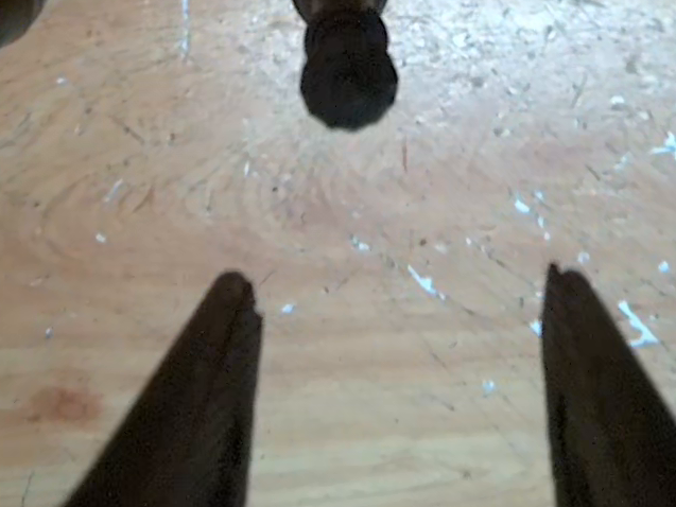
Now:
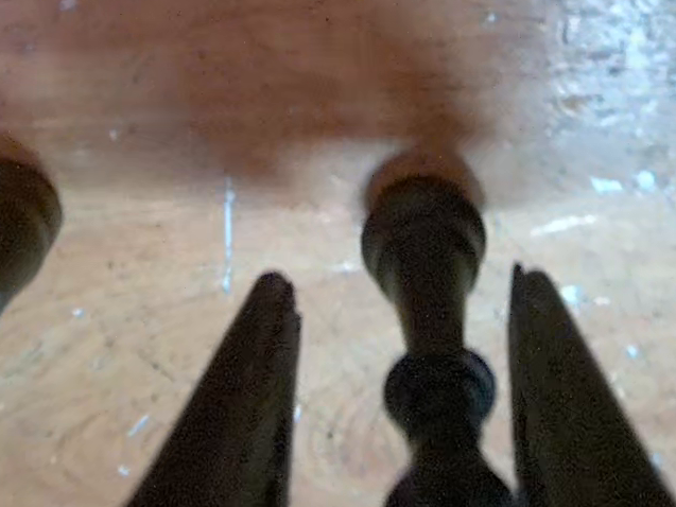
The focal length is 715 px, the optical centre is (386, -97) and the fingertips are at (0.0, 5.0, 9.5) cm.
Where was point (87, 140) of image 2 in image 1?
out of view
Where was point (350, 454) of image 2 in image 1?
[292, 207]
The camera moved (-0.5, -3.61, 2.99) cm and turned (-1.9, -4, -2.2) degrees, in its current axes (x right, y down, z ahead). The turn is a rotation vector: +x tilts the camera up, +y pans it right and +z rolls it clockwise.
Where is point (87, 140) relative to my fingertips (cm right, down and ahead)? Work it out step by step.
Match in image 1: out of view, so can't triangulate
Depth ≈ 10.3 cm
Right of the camera ≈ -4.3 cm
Down from the camera ≈ 3.2 cm
Offset = (right, down, depth) - fingertips = (-4.3, 3.2, 10.3) - (0.0, 5.0, 9.5) = (-4.3, -1.8, 0.8) cm
Between the fingers? no
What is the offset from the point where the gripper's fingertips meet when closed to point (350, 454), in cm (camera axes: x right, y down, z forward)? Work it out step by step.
Match in image 1: (292, 207)
Lens distortion: small
Without the rotation = (292, 207) rotated by (1.9, 4, 2.2) degrees = (332, 175)
Disparity in y = 175 - 454 = -279 px
Pixels from centre = 175 - (-97) = 272 px
Depth = (focal length * move down - pixels from centre * move ahead) / disparity = (715 * (-3.61) - 272 * 2.99) / (-279) = (-2581.15 - 813.28) / (-279) = -3394.43 / (-279) = 12.2 cm
Right of the camera ≈ -0.6 cm
Down from the camera ≈ 8.8 cm
Offset = (right, down, depth) - fingertips = (-0.6, 8.8, 12.2) - (0.0, 5.0, 9.5) = (-0.6, 3.8, 2.7) cm
Between the fingers? no
